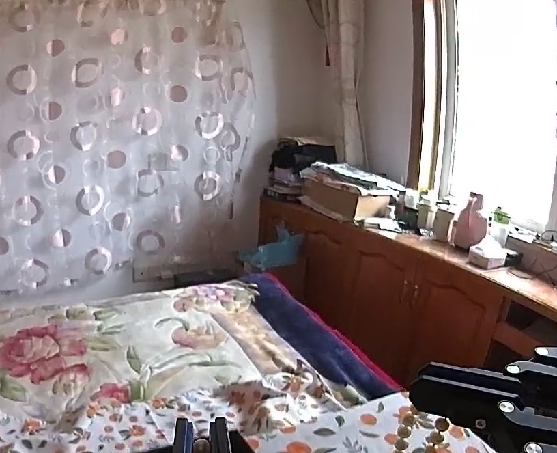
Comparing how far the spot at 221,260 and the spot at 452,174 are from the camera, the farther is the spot at 221,260.
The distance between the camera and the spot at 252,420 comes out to 0.79 m.
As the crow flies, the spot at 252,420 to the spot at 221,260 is 1.62 m.
